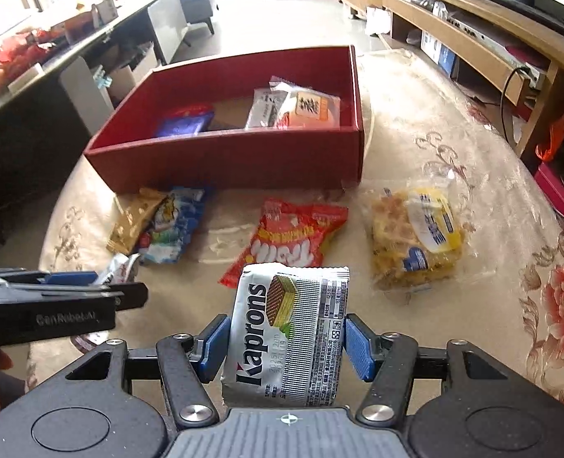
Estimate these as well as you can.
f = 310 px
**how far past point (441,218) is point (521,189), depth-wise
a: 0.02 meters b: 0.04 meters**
b: 0.04 meters

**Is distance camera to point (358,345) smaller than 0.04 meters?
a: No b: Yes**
a: No

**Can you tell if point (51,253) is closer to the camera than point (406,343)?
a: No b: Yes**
a: No

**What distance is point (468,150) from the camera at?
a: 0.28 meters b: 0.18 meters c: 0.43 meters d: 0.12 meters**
a: 0.28 meters

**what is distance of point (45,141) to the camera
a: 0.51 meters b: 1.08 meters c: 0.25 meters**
a: 0.51 meters

